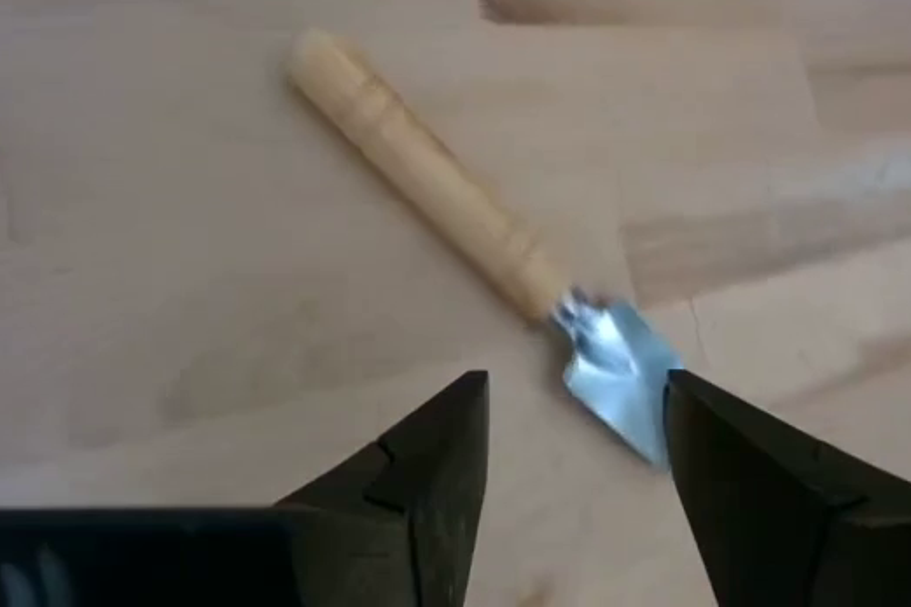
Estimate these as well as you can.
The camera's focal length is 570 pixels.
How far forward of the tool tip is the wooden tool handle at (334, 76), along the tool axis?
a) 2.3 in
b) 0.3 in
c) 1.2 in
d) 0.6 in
a) 2.3 in
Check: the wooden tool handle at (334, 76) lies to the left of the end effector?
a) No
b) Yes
b) Yes
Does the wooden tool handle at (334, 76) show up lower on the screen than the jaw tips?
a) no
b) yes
a) no
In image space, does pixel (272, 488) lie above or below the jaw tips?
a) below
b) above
a) below
